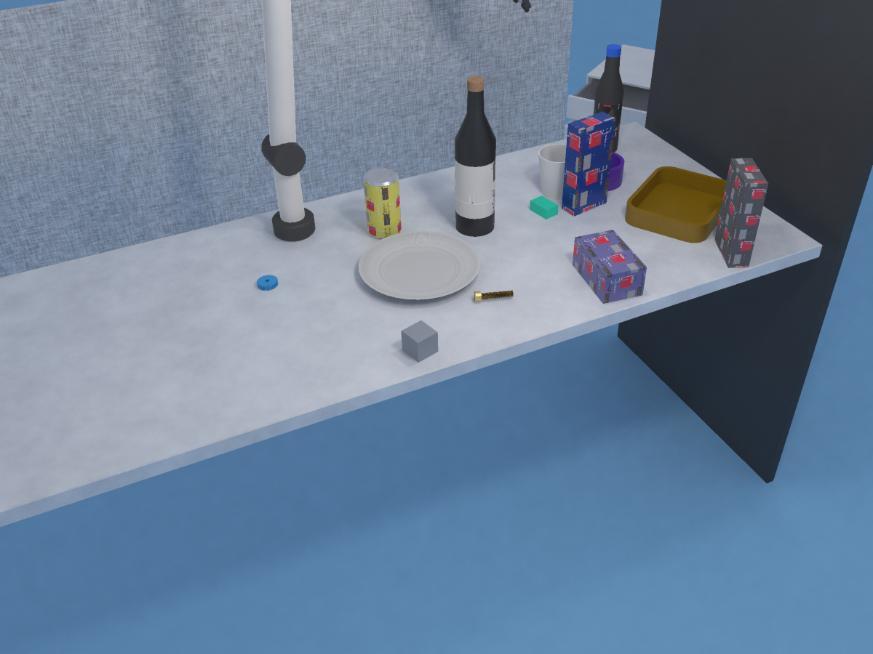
**Question:** Find the distance between the cup at (x=552, y=170) and the camera. Use meters.
**Answer:** 1.76

**Question:** depth from camera for the block at (x=543, y=207)
Use meters.
**Answer:** 1.74

**Question:** the depth at the box at (x=588, y=163) (meters)?
**Answer:** 1.69

**Question:** I want to know how far point (x=758, y=450) is from the camera. Use meters.
**Answer:** 2.07

**Question:** Which one is farther, camera-wise: point (x=38, y=556) or point (x=577, y=264)?
**Answer:** point (x=38, y=556)

**Question:** Is point (x=584, y=205) or point (x=687, y=487) the nearer one?
**Answer:** point (x=584, y=205)

**Question:** How far back from the lens is point (x=561, y=534) (meters)?
**Answer:** 1.97

